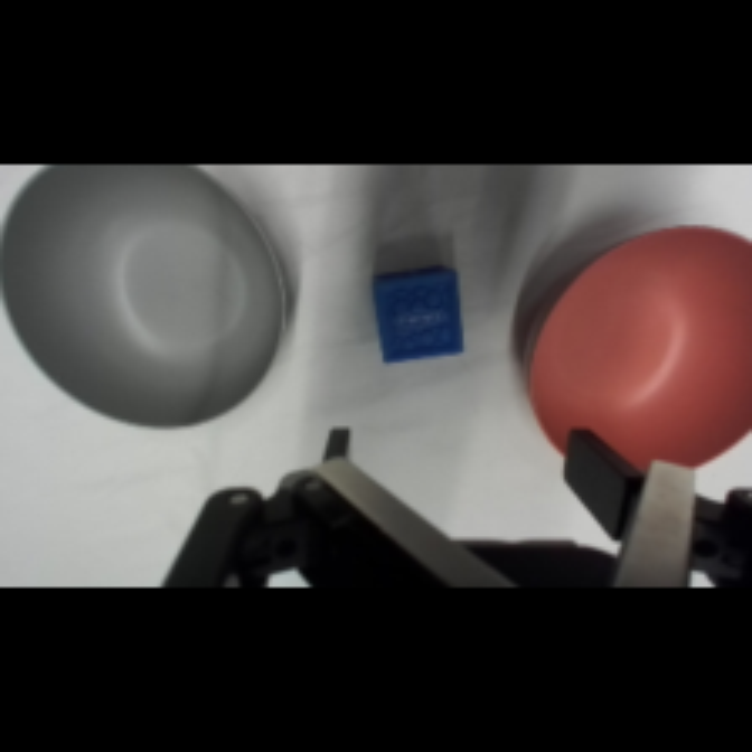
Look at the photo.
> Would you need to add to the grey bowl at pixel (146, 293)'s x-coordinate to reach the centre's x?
Yes.
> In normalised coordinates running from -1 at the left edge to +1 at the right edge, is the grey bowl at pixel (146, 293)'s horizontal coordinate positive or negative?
Negative.
